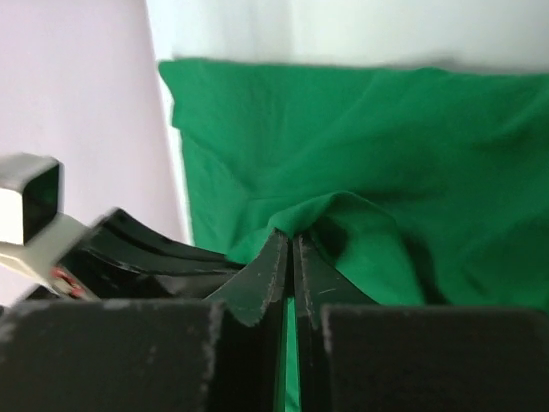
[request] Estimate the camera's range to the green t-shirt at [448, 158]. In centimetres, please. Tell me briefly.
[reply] The green t-shirt at [448, 158] is at a depth of 16.8 cm.
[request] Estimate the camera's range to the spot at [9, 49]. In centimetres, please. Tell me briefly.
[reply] The spot at [9, 49] is at a depth of 72.3 cm.
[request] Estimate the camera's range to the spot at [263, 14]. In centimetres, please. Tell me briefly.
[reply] The spot at [263, 14] is at a depth of 29.3 cm.
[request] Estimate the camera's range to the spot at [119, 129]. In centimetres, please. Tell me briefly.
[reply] The spot at [119, 129] is at a depth of 82.5 cm.
